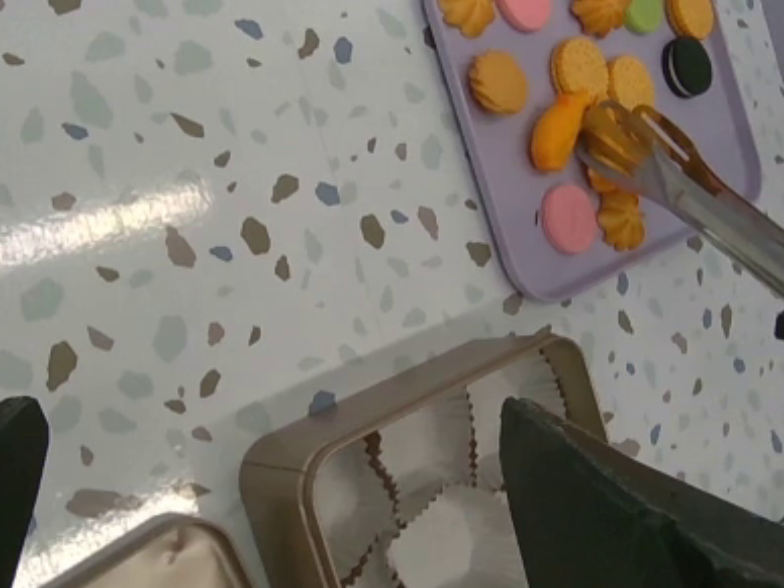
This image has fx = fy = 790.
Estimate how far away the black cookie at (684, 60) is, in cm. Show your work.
Real size ≈ 4.3 cm
Endpoints: (677, 40), (696, 95)
Apparent size = √((696 - 677)² + (95 - 40)²) = 58 px
Distance = focal length × real size / apparent size = 790 × 4.3 / 58 = 58.6 cm
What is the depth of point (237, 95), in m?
0.383
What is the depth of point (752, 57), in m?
0.663
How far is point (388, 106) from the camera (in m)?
0.435
